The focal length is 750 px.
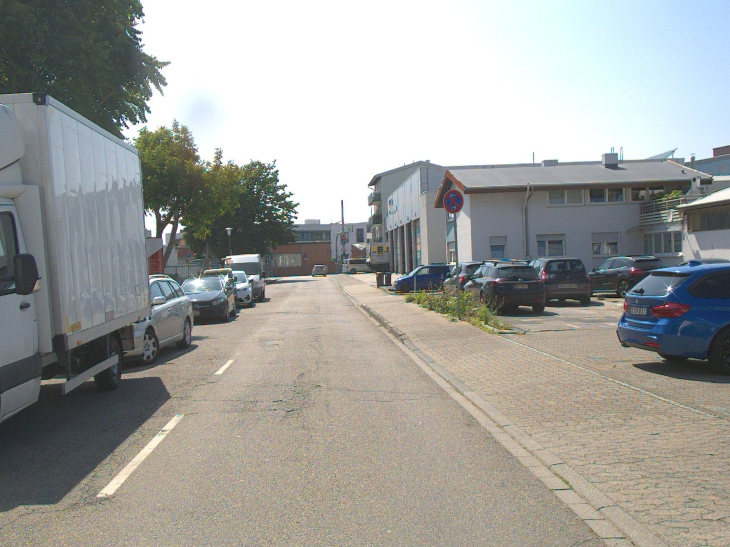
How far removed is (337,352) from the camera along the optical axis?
45.5ft

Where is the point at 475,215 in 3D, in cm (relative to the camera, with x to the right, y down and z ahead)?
(623, -310, 4274)

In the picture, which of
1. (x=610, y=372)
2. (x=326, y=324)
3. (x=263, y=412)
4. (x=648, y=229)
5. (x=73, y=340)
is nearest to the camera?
(x=73, y=340)

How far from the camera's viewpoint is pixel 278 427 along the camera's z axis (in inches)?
293

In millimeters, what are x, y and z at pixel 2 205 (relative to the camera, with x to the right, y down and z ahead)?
(-3377, -602, 6893)

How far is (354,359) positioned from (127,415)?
511 centimetres

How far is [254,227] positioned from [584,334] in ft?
214

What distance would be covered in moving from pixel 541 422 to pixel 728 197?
98.1ft

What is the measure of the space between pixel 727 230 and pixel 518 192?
11.7 meters

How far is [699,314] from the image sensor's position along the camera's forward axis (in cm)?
1006

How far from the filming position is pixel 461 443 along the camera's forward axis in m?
6.74

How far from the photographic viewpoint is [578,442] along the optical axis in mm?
6589

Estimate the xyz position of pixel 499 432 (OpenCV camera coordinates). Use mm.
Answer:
(1284, 1450, 7250)

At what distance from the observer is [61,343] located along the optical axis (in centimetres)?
742

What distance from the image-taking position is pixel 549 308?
74.3ft

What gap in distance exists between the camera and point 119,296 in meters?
9.68

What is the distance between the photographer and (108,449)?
6.77 m

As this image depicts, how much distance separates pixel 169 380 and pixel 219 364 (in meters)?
1.79

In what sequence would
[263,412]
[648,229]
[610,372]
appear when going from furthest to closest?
[648,229] > [610,372] > [263,412]

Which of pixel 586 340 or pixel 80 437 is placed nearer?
pixel 80 437

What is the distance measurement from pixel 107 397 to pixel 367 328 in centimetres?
1015

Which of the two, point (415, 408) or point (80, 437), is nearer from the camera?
point (80, 437)

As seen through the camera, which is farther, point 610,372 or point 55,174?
point 610,372
